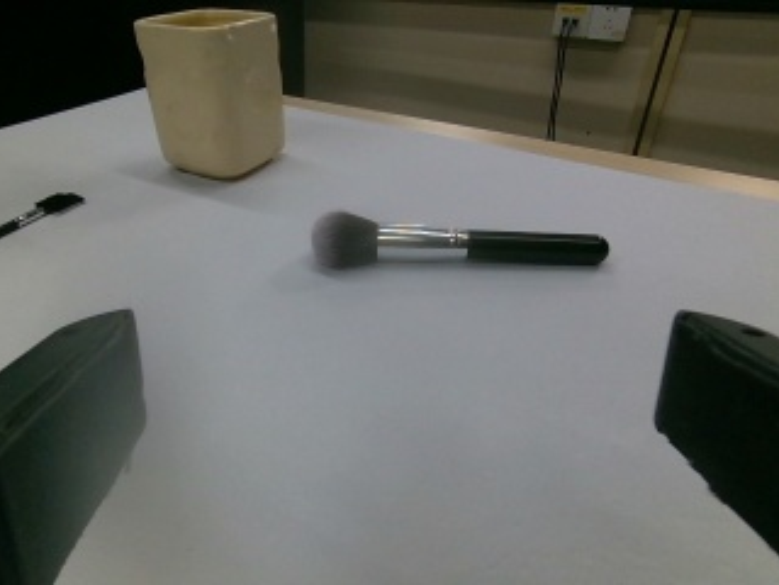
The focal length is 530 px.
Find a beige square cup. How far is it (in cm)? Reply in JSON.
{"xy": [208, 49], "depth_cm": 34.7}
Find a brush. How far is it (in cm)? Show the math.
Pixel: (349, 237)
Opposite edges: (312, 240), (604, 240)
Apparent size = 604 - 312 = 292 px
Actual size: about 16.1 cm
Depth = focal length * actual size / apparent size = 530 * 16.1 / 292 = 29.2 cm
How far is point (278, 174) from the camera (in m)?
0.416
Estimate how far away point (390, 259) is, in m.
0.308
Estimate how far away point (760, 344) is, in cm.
7.3
